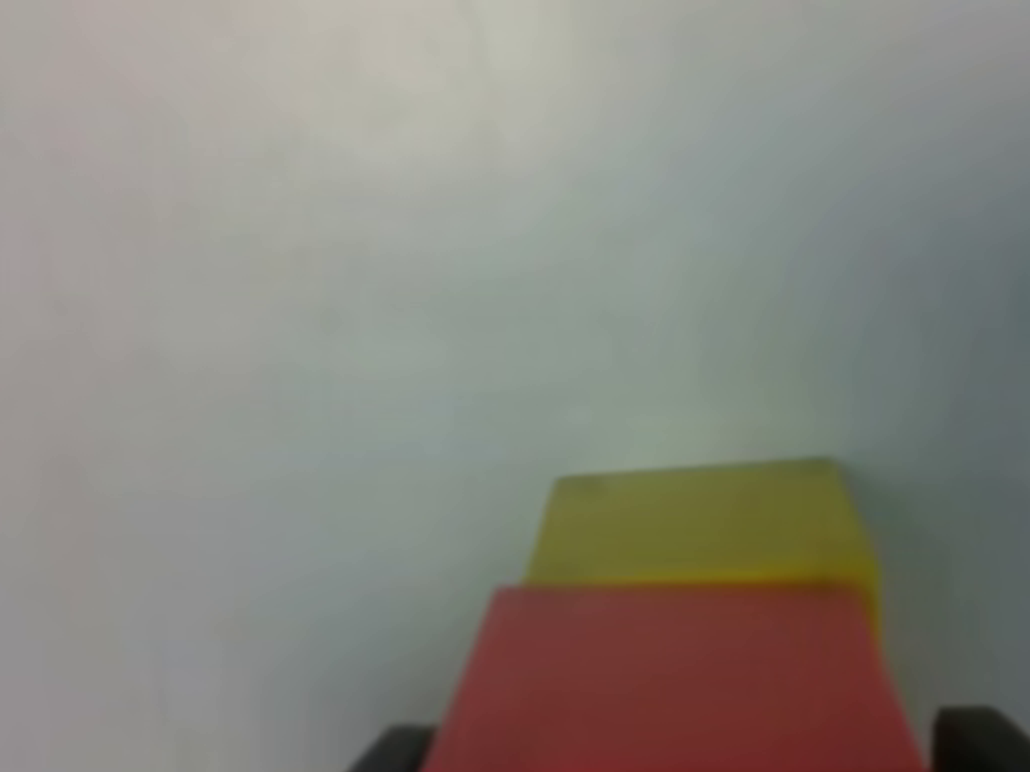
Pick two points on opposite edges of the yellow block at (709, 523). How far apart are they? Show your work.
True size ≈ 4.3 cm
Endpoints: (549, 509), (866, 538)
Size in the image = sqrt((866 - 549)^2 + (538 - 509)^2) = 318 px
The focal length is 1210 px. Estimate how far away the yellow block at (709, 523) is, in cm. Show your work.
Distance = focal length * true size / size in the image = 1210 * 4.3 / 318 = 16.4 cm
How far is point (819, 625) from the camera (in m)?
0.135
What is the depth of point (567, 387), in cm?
17.0
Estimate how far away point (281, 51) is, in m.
0.160
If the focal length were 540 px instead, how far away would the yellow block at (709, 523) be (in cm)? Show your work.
Distance = focal length * true size / size in the image = 540 * 4.3 / 318 = 7.3 cm
